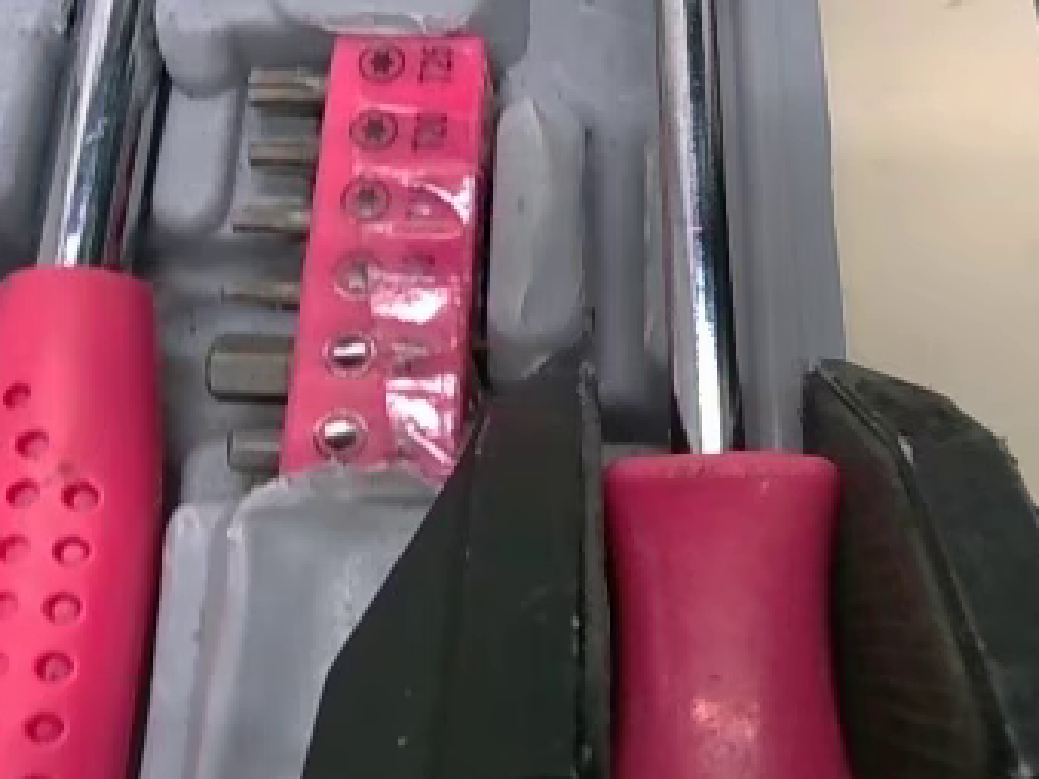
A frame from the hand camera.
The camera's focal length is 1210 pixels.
width (the pink bit holder at pixel column 384, row 286) - 1.6 centimetres
the hammer at pixel column 78, row 161 depth estimate - 11.8 centimetres
the pink bit holder at pixel column 384, row 286 distance from the pink-handled driver at pixel column 688, row 99 - 3.3 centimetres
